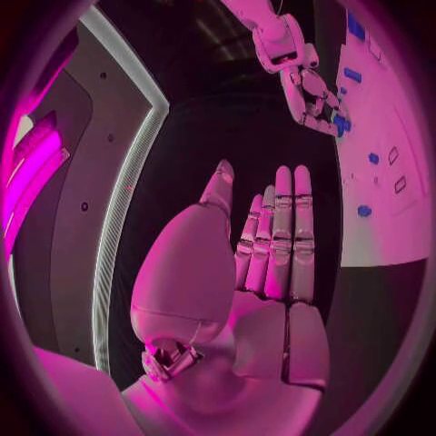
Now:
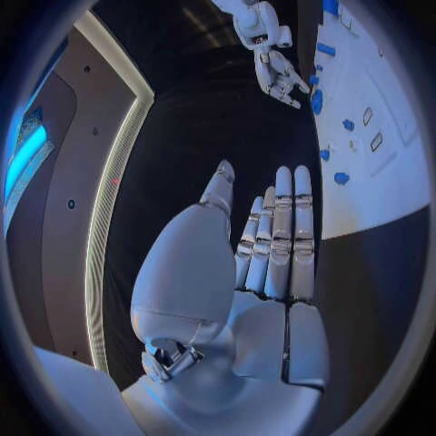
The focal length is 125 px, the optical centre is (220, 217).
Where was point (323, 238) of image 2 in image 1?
[343, 265]
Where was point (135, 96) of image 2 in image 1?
[151, 106]
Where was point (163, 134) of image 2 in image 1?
[179, 146]
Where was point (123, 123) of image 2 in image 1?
[138, 132]
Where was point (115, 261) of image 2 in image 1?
[126, 267]
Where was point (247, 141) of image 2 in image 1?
[264, 158]
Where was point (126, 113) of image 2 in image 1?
[142, 122]
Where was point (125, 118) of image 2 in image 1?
[141, 126]
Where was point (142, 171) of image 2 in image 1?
[156, 181]
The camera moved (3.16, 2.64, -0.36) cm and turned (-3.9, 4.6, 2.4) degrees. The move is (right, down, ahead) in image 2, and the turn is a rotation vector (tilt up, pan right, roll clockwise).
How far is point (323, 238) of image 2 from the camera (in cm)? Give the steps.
Same point in image 1: (343, 265)
Lens distortion: too large to triangulate
Estimated depth ≈ 22.1 cm
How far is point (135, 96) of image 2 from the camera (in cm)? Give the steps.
Same point in image 1: (151, 106)
Lens distortion: too large to triangulate
Estimated depth ≈ 120.9 cm
